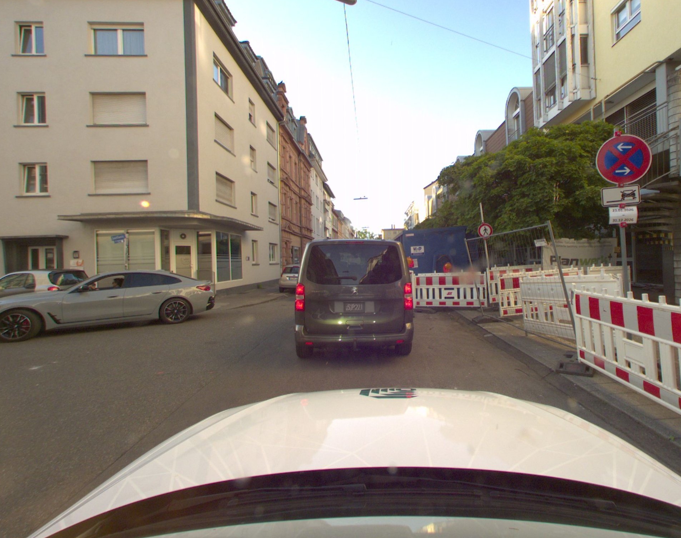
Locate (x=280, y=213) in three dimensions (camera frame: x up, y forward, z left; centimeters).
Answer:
(416, 2685, 434)

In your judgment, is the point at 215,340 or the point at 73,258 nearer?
the point at 215,340

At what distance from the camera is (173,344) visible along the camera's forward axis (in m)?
7.21

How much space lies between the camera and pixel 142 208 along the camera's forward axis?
579 inches

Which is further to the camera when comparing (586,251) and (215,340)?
(586,251)

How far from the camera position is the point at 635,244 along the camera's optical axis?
1266 centimetres

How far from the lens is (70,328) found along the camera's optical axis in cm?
869

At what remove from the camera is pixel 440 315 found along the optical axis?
963 centimetres

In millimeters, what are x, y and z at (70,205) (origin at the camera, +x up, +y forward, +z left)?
(2481, 14922, 10407)

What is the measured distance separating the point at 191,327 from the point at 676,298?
29.9 ft

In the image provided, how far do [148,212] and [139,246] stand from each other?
4.52 ft

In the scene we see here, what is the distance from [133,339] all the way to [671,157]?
510 inches

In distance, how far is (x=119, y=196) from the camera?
14.8 m

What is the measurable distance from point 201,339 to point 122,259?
9.58m

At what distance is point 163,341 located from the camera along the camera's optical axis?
24.9 feet

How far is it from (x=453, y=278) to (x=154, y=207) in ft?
39.2

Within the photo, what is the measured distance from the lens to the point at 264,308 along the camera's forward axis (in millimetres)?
12324

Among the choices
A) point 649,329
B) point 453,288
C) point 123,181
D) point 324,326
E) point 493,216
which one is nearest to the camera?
point 649,329

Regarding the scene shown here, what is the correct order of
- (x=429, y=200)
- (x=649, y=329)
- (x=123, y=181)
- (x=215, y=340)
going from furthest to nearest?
(x=429, y=200), (x=123, y=181), (x=215, y=340), (x=649, y=329)

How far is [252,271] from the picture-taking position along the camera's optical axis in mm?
20869

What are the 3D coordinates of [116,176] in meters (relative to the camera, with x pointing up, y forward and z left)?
(3.66, 14.99, 8.82)

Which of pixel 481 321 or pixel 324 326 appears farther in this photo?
pixel 481 321

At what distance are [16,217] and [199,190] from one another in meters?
6.86
